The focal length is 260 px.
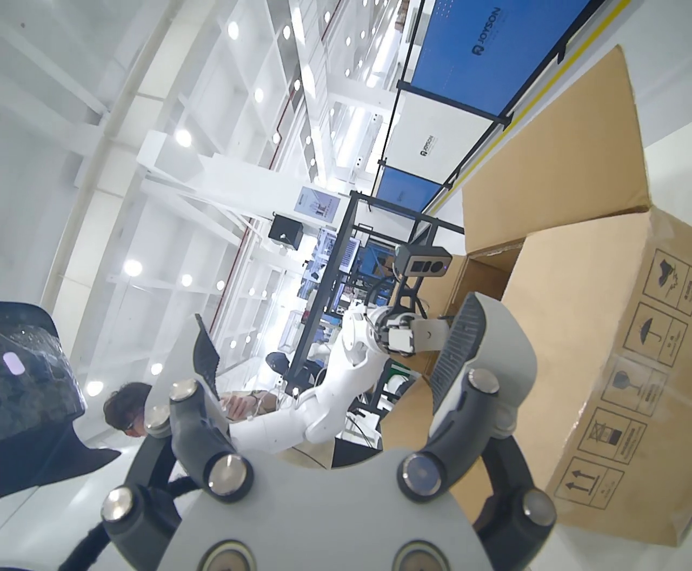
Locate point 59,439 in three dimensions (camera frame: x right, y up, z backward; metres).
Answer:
(-0.395, -0.219, -0.338)

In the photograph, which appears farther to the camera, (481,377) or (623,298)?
(623,298)

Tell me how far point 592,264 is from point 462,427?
213mm

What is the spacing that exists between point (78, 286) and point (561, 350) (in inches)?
155.32

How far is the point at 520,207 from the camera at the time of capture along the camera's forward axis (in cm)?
29.8

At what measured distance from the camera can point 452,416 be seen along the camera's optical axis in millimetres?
69

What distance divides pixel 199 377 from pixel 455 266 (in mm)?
465

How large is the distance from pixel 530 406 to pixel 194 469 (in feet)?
0.805

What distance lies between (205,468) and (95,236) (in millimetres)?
3797

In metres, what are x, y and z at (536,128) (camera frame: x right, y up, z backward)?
(0.205, 0.161, -0.252)

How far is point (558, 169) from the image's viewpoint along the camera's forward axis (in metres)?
0.233

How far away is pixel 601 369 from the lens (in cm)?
15.9

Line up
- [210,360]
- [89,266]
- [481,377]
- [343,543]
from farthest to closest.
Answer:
[89,266] > [210,360] > [481,377] > [343,543]

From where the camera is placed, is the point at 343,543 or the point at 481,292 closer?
the point at 343,543

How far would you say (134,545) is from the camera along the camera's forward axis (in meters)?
0.050

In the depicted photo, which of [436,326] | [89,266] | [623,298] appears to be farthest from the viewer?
[89,266]

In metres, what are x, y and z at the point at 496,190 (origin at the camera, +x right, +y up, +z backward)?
(0.216, 0.128, -0.346)

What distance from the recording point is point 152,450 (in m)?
0.069

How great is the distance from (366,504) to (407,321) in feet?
0.891

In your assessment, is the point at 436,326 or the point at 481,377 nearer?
the point at 481,377

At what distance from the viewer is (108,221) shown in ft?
9.009

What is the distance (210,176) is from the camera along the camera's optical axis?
3.609 meters

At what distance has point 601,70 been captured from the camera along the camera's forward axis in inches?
6.67
